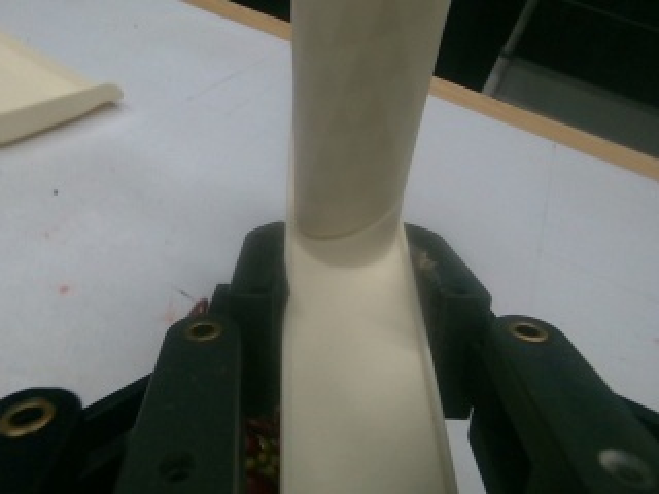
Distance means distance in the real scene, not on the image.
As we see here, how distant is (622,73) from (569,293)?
4.884 feet

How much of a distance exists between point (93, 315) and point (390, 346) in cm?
13.3

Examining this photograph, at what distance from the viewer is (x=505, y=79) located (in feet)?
5.086

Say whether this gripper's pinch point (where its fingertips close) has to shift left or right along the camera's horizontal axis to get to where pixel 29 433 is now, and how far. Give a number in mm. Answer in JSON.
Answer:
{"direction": "left", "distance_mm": 39}

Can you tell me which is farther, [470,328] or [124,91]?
[124,91]

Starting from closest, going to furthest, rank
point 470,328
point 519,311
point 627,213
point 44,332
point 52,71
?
1. point 470,328
2. point 44,332
3. point 519,311
4. point 52,71
5. point 627,213

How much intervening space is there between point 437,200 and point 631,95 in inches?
58.95

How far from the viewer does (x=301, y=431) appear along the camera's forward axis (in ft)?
0.230

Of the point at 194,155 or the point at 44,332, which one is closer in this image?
the point at 44,332

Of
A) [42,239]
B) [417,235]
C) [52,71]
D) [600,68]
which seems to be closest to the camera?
[417,235]

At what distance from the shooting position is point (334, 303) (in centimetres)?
8.7

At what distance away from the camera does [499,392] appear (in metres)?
0.067

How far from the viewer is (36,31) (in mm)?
323

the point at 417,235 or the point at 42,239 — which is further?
the point at 42,239

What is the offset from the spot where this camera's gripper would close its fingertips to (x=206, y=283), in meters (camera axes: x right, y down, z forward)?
(-0.055, 0.009, 0.077)

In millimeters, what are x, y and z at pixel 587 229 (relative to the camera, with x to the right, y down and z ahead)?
(161, -11, 287)

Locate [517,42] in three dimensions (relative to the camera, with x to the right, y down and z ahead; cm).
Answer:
(60.6, -66.2, 147.3)

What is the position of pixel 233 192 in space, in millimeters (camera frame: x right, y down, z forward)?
(-52, -29, 238)

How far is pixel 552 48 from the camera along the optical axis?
4.719 feet

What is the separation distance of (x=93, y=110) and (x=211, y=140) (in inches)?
2.96

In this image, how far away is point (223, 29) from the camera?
1.311ft

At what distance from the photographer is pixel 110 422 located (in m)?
0.064

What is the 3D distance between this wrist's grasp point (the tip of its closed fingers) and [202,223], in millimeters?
123

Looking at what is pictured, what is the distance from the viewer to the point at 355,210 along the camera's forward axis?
3.60 inches

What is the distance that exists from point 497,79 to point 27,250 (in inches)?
64.73

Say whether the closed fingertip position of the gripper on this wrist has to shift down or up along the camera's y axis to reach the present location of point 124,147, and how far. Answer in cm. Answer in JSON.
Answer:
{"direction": "up", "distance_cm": 6.3}

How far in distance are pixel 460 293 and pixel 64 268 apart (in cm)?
16.5
